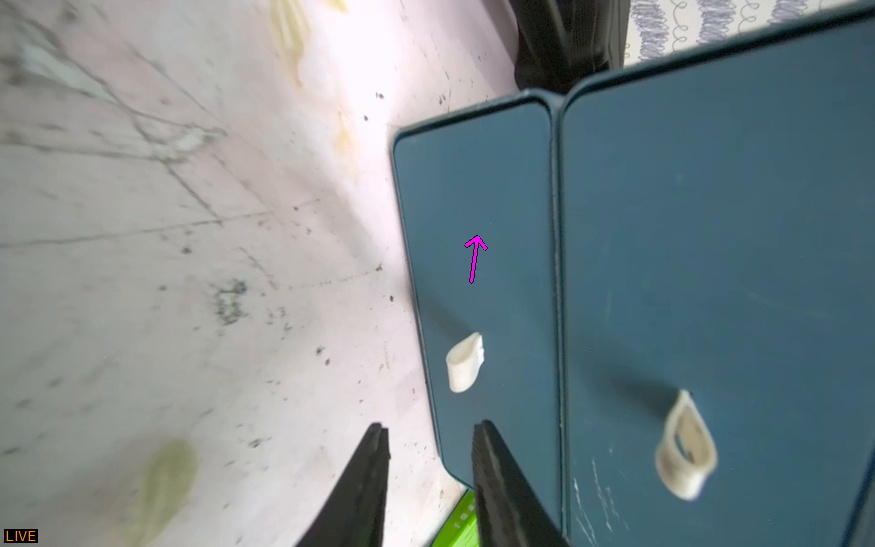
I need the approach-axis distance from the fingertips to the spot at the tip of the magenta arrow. 5.1 cm
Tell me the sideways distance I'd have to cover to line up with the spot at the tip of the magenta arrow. 1.8 cm right
